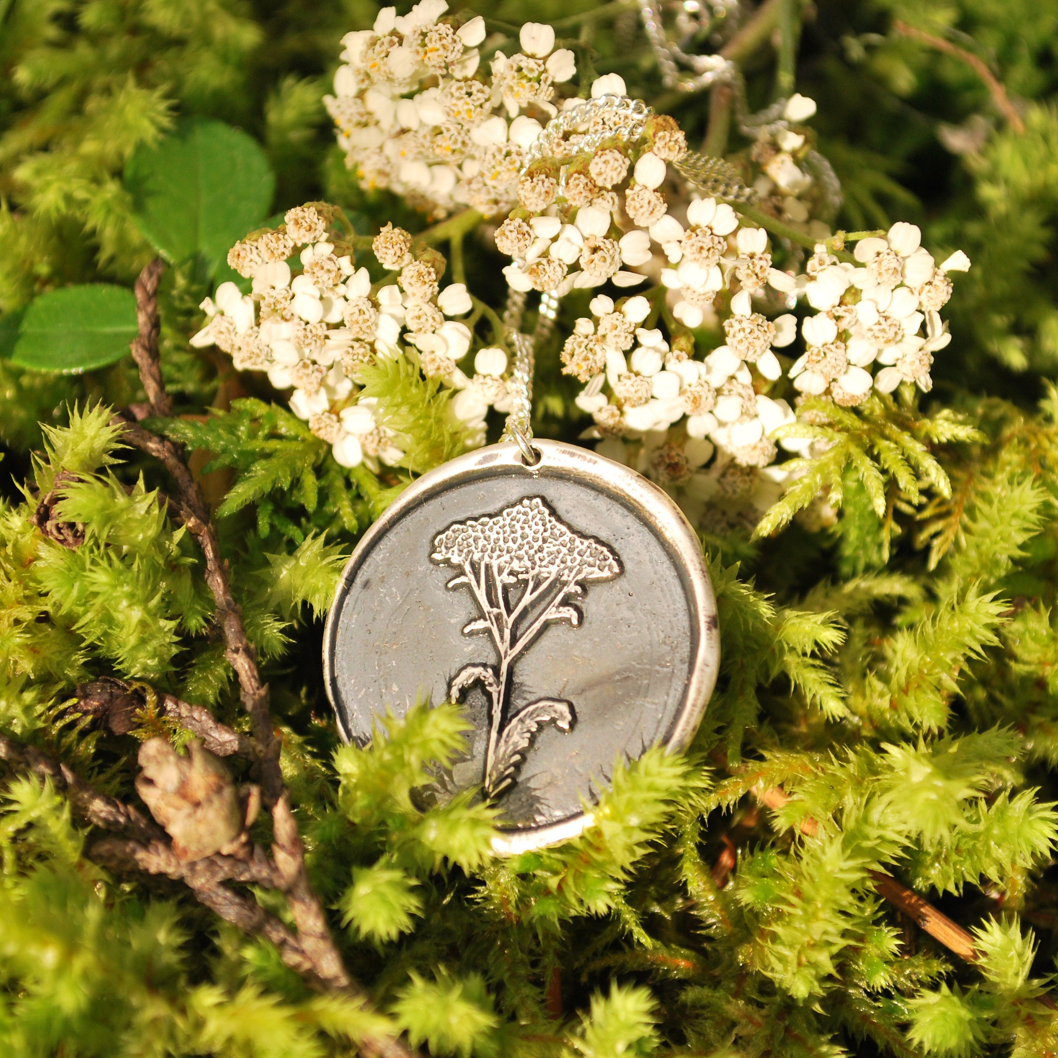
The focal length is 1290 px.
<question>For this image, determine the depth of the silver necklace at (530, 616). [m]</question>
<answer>0.095</answer>
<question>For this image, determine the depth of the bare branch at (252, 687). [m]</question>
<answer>0.091</answer>
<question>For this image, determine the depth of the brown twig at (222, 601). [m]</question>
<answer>0.094</answer>
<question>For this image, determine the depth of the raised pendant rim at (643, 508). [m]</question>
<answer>0.095</answer>
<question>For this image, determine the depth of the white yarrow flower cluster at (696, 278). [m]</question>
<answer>0.098</answer>
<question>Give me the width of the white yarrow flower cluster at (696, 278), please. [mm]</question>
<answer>35</answer>
